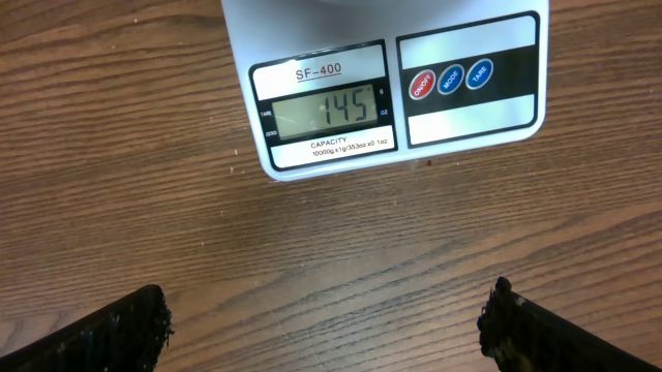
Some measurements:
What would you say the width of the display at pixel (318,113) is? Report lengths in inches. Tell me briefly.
In reality, the display at pixel (318,113) is 0.7 in wide.
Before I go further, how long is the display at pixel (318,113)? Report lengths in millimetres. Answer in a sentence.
At its longest, the display at pixel (318,113) measures roughly 52 mm.
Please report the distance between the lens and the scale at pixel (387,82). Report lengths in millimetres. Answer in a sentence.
The range from the camera to the scale at pixel (387,82) is 168 mm.
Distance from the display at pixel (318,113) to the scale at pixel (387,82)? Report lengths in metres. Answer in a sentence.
The estimated distance from the display at pixel (318,113) to the scale at pixel (387,82) is 0.038 m.
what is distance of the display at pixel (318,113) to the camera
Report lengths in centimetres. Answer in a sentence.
The display at pixel (318,113) has a depth from the camera of 17.3 cm.
